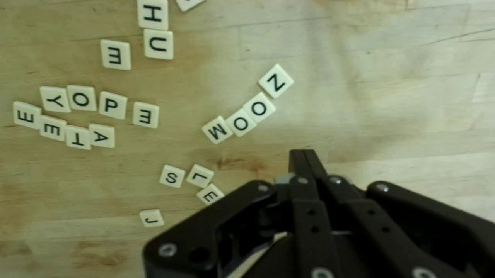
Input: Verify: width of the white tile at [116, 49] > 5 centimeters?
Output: no
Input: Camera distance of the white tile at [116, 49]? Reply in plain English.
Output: Depth: 19.3 centimeters.
